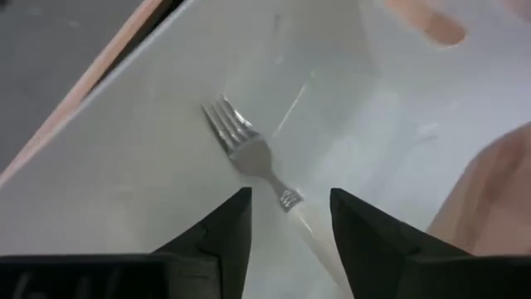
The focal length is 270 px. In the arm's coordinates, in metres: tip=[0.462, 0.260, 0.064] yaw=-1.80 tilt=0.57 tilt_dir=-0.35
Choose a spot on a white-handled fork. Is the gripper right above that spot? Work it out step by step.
White-handled fork: pixel (252, 164)
Going straight down, the gripper lands at: (277, 203)
Error right in the picture ≈ -0.016 m
Error up in the picture ≈ 0.024 m
Picture right, in the arm's axes = (cos(yaw), sin(yaw)) = (cos(-1.80), sin(-1.80)) = (-0.227, -0.974)
Picture up, in the arm's axes = (-sin(yaw), cos(yaw)) = (0.974, -0.227)
Move = error right × picture right + error up × picture up = -0.016 × (-0.227, -0.974) + 0.024 × (0.974, -0.227) = (0.027, 0.010) m
Target = tip + move = (0.462, 0.260) + (0.027, 0.010) = (0.489, 0.270) m
Length of the move = √(0.027² + 0.010²) = 0.029 m
Lined up (within 0.02 m)? 0.029 ≥ 0.02, so no
